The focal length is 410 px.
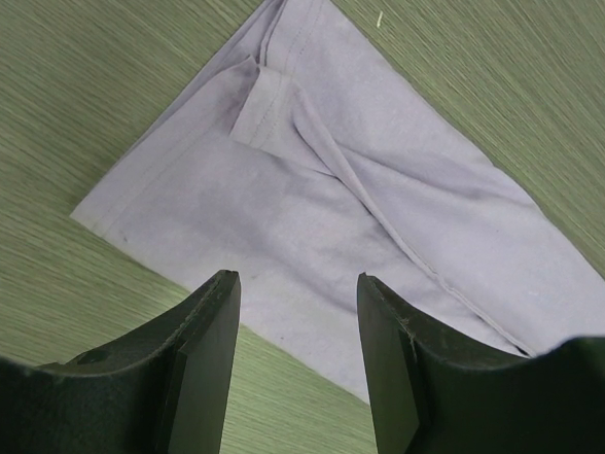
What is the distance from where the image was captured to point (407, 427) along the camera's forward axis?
3.08 inches

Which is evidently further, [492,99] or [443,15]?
[492,99]

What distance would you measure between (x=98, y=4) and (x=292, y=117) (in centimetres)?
11.8

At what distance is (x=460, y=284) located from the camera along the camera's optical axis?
1.053 ft

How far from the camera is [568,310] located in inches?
14.51

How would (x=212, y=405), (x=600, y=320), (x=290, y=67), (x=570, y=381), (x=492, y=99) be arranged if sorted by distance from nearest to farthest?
(x=570, y=381) < (x=212, y=405) < (x=290, y=67) < (x=492, y=99) < (x=600, y=320)

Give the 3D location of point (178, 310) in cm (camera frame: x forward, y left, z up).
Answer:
(10.2, 3.1, -2.1)

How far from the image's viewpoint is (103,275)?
22.9cm

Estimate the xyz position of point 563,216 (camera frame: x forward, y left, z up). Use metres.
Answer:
(0.361, -0.237, 0.009)

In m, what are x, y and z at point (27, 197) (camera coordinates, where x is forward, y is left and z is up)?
(0.211, 0.144, 0.016)

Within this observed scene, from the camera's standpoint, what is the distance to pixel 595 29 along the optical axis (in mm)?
342

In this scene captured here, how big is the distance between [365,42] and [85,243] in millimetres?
212

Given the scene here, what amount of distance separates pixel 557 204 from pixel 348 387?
245 mm

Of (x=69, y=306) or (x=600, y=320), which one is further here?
(x=600, y=320)

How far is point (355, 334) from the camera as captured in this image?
0.294 m

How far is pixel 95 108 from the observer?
0.711ft

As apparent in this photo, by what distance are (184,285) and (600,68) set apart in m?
0.392

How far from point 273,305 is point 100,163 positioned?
135 mm

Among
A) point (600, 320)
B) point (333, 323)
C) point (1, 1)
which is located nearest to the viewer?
point (1, 1)

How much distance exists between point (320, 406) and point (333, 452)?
4.4cm

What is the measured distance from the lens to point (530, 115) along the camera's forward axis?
1.080 feet

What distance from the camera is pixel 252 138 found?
241mm

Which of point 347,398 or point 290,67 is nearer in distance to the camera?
point 290,67
